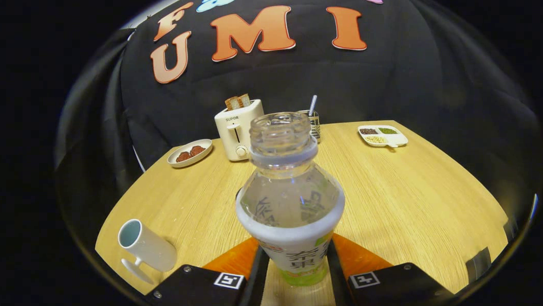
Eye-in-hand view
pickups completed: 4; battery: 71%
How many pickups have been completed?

4 pickups

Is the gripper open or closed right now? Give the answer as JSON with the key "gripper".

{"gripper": "open"}

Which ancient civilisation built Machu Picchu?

The Inca

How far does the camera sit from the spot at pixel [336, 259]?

The depth of the spot at pixel [336, 259] is 85 mm.

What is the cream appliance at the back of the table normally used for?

It is used for toasting slices of bread.

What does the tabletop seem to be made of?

Light-coloured wood

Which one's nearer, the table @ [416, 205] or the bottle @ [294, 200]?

In this photo, of the table @ [416, 205] and the bottle @ [294, 200], the one closer to the camera is the bottle.

